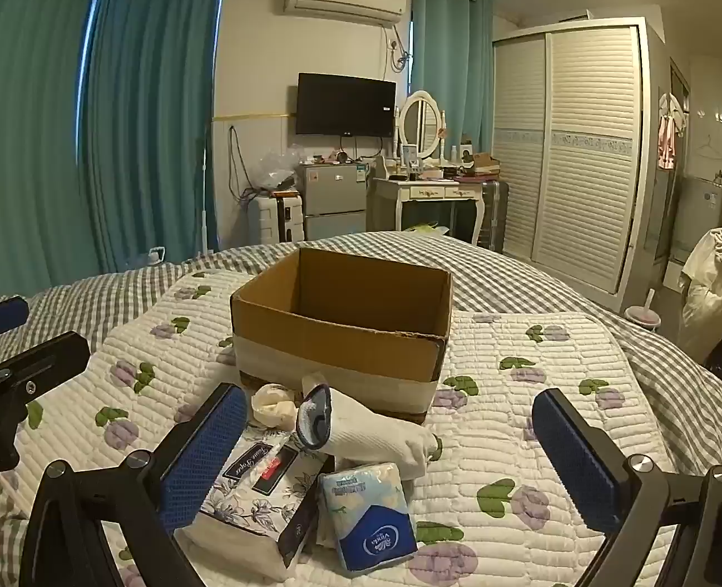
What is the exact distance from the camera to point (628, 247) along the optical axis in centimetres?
171.5

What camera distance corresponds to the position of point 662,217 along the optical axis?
6.064 ft

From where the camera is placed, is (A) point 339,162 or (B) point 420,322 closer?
(B) point 420,322

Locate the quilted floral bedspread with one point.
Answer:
[531,449]

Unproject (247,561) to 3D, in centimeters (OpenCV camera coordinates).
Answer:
(-7.7, 17.1, 16.2)

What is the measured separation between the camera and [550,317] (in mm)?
509

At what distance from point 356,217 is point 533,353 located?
1.821 meters

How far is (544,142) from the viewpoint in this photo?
7.073 ft

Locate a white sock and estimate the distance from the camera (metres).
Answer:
[381,435], 0.230 metres

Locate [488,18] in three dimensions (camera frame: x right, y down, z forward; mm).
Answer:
(1073, -2451, 2166)

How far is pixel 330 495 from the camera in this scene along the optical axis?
196 mm

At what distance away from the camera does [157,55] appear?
1521 millimetres

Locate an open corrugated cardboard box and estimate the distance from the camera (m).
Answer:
[336,338], 0.309 m

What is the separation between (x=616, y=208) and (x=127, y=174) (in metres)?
3.190

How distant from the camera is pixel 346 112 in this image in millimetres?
2134

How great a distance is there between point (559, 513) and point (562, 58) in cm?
277.0

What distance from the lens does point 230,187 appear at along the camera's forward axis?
207.5 centimetres

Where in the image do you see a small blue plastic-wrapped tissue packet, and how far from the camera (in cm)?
(372, 518), 18.9 cm

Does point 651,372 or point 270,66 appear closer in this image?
point 651,372

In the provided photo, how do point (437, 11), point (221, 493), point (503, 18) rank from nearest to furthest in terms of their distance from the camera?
point (221, 493)
point (437, 11)
point (503, 18)

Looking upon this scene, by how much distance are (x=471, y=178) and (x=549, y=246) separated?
807mm
